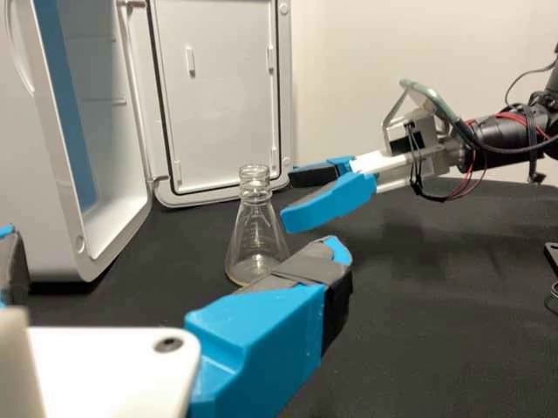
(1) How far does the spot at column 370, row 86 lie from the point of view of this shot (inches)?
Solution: 28.0 inches.
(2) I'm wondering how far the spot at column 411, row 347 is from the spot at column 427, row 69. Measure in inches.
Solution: 22.1 inches.
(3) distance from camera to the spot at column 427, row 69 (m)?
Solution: 0.675 meters.
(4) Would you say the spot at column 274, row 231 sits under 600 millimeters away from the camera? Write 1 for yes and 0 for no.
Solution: 1
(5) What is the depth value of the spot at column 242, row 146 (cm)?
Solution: 61.6 centimeters.
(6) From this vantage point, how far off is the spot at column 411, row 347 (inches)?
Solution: 10.0 inches.
